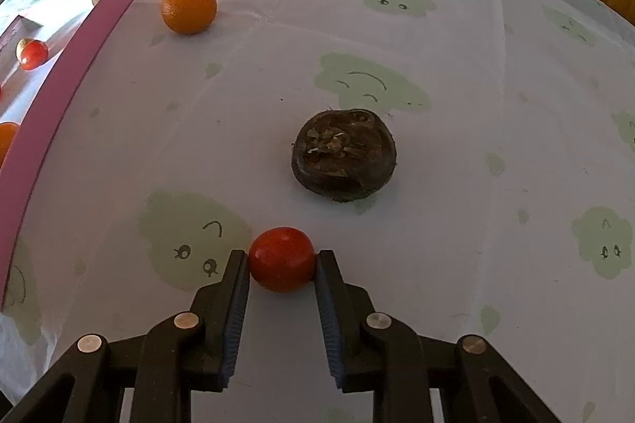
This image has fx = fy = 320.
[request] The dark brown fruit near (344,152) width?
A. 0.090 meters
B. 0.011 meters
C. 0.022 meters
D. 0.044 meters
[reply] D.
[request] Tell me the distance from the viewpoint to the small red tomato near (280,258).
A. 0.058 meters
B. 0.115 meters
[reply] B.
